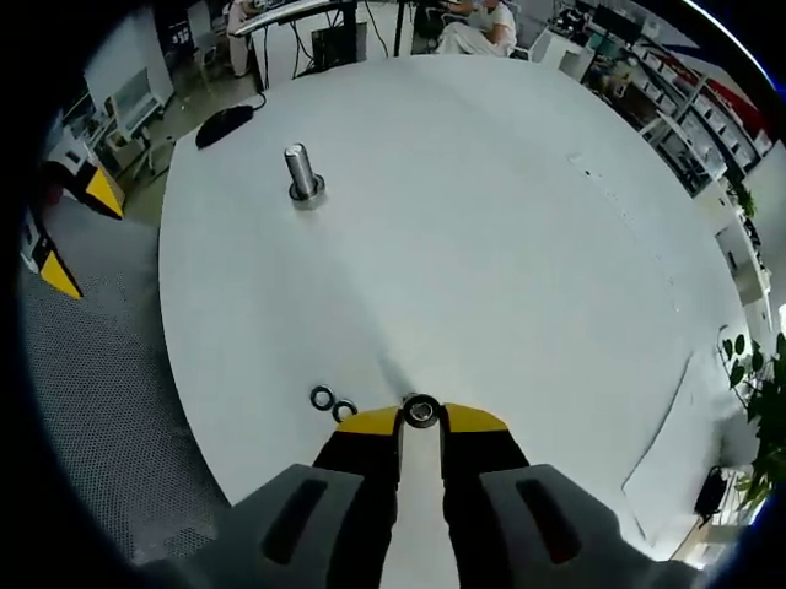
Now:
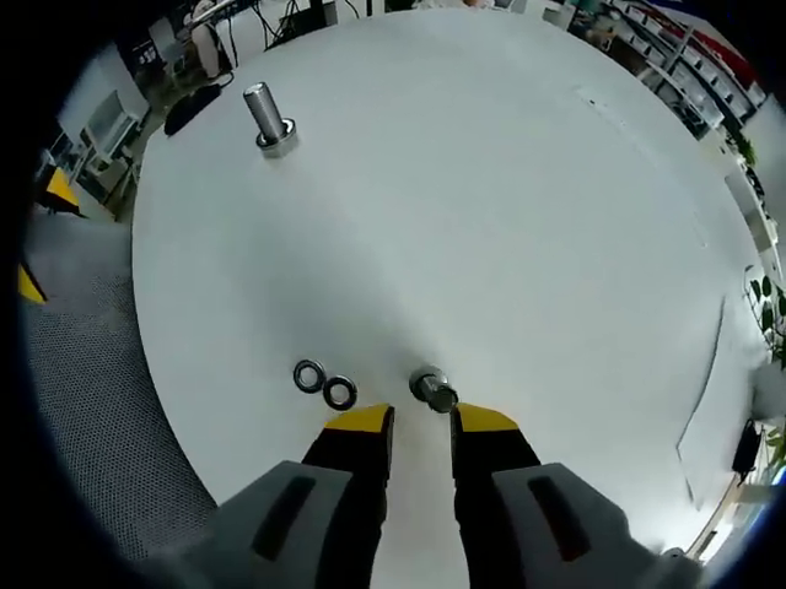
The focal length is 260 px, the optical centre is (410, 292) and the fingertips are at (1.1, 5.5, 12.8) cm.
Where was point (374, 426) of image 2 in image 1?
[385, 429]
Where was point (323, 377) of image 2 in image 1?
[333, 399]
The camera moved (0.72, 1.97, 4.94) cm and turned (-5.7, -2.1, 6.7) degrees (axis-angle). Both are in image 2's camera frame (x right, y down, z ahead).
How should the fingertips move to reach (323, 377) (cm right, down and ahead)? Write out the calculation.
Same point in image 1: (333, 399)
Lens distortion: small
Corrected for the turn = (333, 399) rotated by (5.7, 2.1, -6.7) degrees = (357, 376)
Shift in x = 357 - 323 = 34 px
Pixels from centre = 357 - 410 = -53 px
Depth = (focal length * move right - pixels from centre * move ahead) / shift = (260 * 0.72 - (-53) * 4.94) / 34 = (187.2 - (-261.82)) / 34 = 449.02 / 34 = 13.2 cm
Right of the camera: about -4.8 cm
Down from the camera: about 4.6 cm
Offset = (right, down, depth) - fingertips = (-4.8, 4.6, 13.2) - (1.1, 5.5, 12.8) = (-5.9, -0.9, 0.4) cm
Would closing now pinch that exact spot? no
